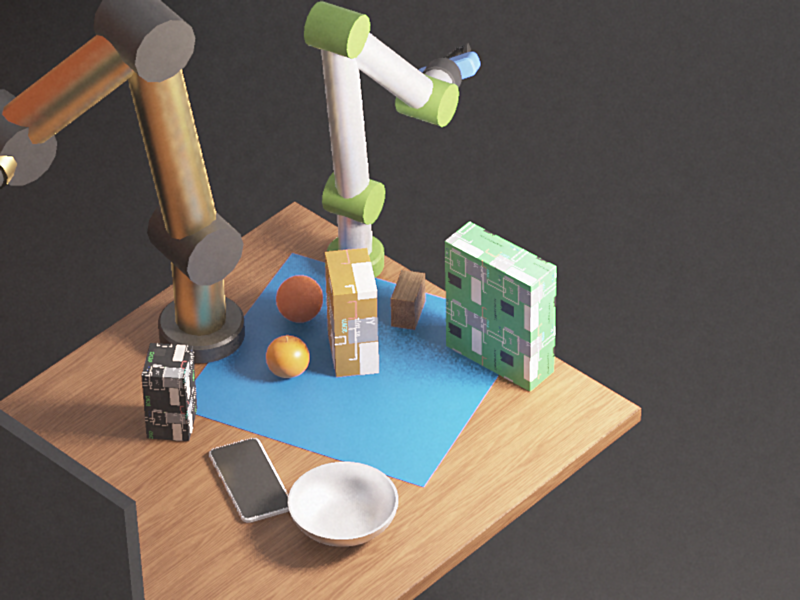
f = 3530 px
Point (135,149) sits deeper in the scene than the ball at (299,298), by 137 cm.
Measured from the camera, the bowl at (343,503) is 508 cm away.
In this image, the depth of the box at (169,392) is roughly 513 cm.
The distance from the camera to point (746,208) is 655 cm.
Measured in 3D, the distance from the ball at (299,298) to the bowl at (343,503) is 40 cm.
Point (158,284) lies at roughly 641 cm from the camera.
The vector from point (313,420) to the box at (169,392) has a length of 23 cm.
